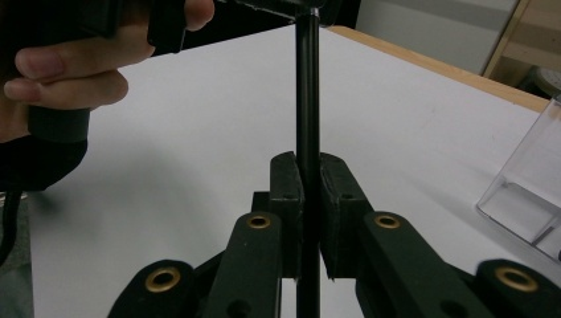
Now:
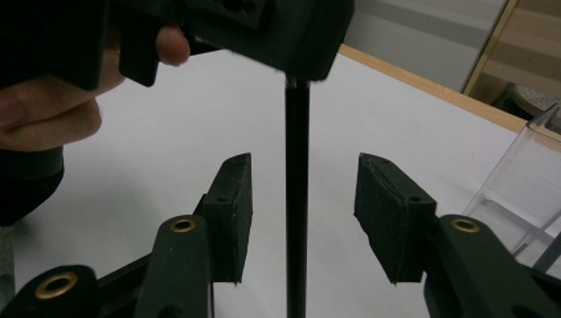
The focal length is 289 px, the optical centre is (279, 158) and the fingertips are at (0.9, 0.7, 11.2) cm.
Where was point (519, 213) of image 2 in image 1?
[544, 196]
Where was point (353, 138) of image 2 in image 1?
[366, 122]
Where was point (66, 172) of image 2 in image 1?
[90, 147]
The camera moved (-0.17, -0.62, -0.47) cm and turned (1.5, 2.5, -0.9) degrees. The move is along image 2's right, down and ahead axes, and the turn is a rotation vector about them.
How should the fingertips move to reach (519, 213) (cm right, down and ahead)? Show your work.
In image 1: (544, 196)
Lens distortion: small
Without the rotation = (544, 196) rotated by (-1.5, -2.5, 0.9) degrees = (522, 206)
Shift in y = 206 - 213 = -7 px, too small to triangulate
Estimated depth ≈ 19.9 cm
Right of the camera ≈ 16.7 cm
Down from the camera ≈ 3.9 cm
Offset = (right, down, depth) - fingertips = (16.7, 3.9, 19.9) - (0.9, 0.7, 11.2) = (15.8, 3.2, 8.7) cm
Between the fingers? no
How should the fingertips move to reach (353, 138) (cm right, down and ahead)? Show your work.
In image 1: (366, 122)
Lens distortion: small
Without the rotation = (366, 122) rotated by (-1.5, -2.5, 0.9) degrees = (353, 131)
Shift in y = 131 - 138 = -7 px, too small to triangulate
Estimated depth ≈ 33.5 cm
Right of the camera = (x - centre x) * depth / focal length = (353 - 279) * 33.5 / 289 = 8.6 cm
Down from the camera = (y - centre y) * depth / focal length = (138 - 158) * 33.5 / 289 = -2.3 cm
Offset = (right, down, depth) - fingertips = (8.6, -2.3, 33.5) - (0.9, 0.7, 11.2) = (7.7, -3.0, 22.3) cm
Between the fingers? no
